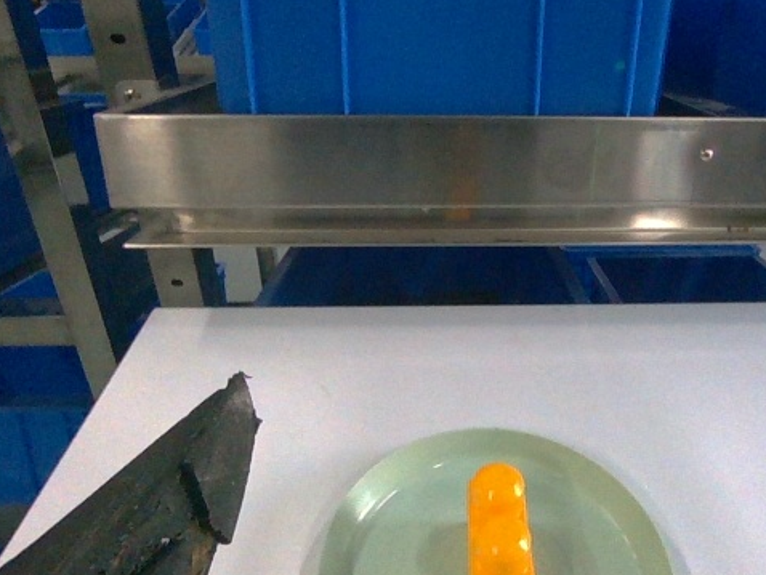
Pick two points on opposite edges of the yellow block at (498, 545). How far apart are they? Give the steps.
True size: about 3.1 cm
Endpoints: (468, 545), (532, 545)
Apparent size = 532 - 468 = 64 px
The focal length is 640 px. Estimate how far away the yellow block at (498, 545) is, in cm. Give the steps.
Depth = focal length * true size / apparent size = 640 * 3.1 / 64 = 31.0 cm
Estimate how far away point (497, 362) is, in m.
0.504
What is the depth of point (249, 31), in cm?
43.1
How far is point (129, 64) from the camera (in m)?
0.555
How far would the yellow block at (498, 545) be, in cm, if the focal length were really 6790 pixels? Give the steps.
Depth = focal length * true size / apparent size = 6790 * 3.1 / 64 = 328.9 cm
